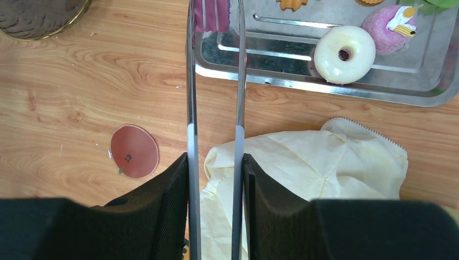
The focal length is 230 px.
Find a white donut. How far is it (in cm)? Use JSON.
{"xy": [346, 38], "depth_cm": 27.4}
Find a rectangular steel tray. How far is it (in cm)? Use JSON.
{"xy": [410, 78], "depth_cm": 29.4}
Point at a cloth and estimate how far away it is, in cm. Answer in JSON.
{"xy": [338, 162], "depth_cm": 24.4}
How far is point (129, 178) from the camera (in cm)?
37.6
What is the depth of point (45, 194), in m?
0.407
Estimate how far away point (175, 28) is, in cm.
33.9
